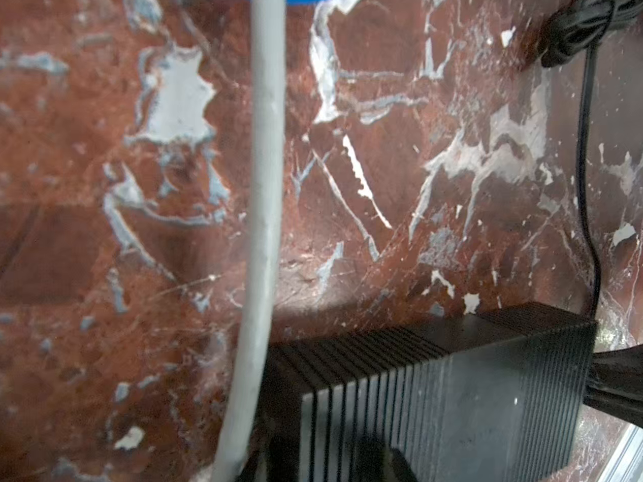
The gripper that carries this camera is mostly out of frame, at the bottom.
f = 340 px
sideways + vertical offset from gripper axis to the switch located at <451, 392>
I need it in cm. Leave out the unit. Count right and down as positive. [3.8, -1.1]
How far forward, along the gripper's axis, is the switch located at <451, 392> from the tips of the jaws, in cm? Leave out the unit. 1.6
